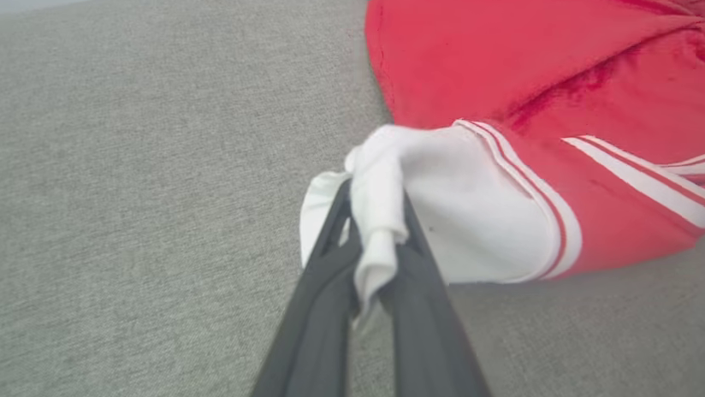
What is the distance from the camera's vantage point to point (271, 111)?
0.250 meters

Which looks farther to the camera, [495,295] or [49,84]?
[49,84]

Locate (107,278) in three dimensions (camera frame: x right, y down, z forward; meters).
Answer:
(-0.104, 0.034, 0.190)

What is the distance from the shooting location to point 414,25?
0.311m

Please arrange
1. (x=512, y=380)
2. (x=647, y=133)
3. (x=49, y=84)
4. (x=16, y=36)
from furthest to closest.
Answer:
1. (x=16, y=36)
2. (x=49, y=84)
3. (x=647, y=133)
4. (x=512, y=380)

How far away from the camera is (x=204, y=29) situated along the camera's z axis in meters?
0.309

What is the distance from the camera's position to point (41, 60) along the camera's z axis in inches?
11.35

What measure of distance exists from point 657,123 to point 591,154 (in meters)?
0.097

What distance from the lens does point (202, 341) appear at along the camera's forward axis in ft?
0.579

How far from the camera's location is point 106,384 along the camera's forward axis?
168 millimetres

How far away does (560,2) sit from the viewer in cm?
33.2

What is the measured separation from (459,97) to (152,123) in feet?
0.597

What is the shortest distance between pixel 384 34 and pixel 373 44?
0.021 meters

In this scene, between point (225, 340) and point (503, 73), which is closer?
point (225, 340)

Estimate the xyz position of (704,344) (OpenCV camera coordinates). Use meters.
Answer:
(0.164, 0.069, 0.182)

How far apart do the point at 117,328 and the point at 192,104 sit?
131mm

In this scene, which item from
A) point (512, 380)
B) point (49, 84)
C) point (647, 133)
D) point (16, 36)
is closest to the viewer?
point (512, 380)

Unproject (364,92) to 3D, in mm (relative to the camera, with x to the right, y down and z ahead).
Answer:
(8, -67, 261)

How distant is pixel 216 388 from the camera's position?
0.168 m

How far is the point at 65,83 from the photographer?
10.58 inches

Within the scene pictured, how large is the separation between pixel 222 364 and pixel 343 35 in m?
0.230

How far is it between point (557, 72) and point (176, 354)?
264mm

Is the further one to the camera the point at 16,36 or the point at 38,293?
the point at 16,36
